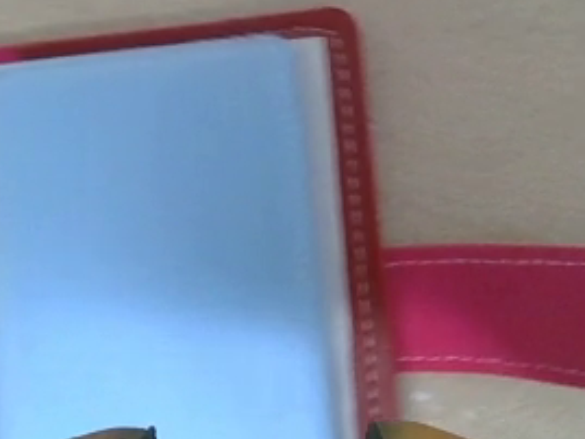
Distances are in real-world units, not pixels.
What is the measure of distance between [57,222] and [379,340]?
60 mm

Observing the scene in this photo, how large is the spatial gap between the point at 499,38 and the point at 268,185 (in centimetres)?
4.6

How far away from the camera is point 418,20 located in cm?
14.4

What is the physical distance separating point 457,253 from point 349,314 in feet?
0.07

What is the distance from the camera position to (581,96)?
144mm

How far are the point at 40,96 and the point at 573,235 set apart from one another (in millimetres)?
95

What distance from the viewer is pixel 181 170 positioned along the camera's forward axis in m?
0.15

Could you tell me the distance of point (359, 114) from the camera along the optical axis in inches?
5.75

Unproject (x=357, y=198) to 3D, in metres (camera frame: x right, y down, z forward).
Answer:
(0.011, -0.004, 0.148)

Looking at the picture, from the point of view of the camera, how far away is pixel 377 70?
0.477 feet

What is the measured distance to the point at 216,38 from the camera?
14.6 cm

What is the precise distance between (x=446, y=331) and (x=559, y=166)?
34 mm

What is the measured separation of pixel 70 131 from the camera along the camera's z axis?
0.486 ft

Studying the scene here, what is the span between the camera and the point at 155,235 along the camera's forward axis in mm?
150

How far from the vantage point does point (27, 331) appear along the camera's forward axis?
0.15 metres

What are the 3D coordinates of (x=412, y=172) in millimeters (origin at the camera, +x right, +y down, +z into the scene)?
(20, -8, 147)

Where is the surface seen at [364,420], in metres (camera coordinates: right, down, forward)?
(0.012, 0.034, 0.152)

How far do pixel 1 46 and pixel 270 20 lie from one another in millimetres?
48
